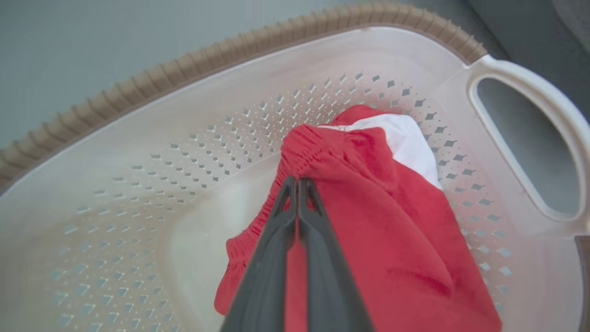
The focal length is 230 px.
The picture puts the basket at <184, 115> at a depth of 13.2 cm.
In camera coordinates, point <238, 76> has a depth of 12.8 cm.
The camera sees point <176, 163> at a depth of 16.3 cm.
The z-distance from the camera to point <205, 148> is 17.0 cm.
The scene depth at point <436, 181> is 18.4 cm.
